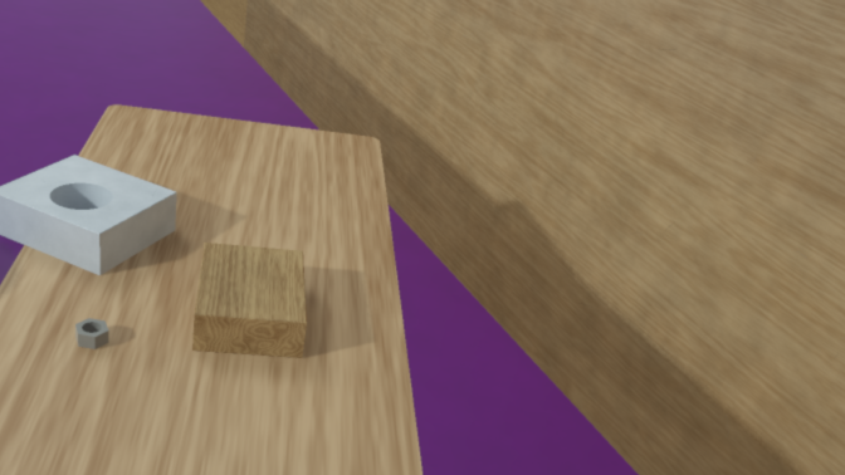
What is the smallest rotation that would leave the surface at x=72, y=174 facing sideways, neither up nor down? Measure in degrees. about 90°
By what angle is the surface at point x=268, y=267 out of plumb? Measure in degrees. about 90°
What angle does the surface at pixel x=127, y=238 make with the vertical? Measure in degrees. about 0°
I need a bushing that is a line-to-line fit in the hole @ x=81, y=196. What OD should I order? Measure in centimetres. about 4.6 cm
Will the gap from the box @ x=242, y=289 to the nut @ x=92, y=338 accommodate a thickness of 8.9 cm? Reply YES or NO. NO
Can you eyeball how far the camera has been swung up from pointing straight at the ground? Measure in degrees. about 63°
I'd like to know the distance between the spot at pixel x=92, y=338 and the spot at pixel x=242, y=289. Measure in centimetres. about 10.3 cm
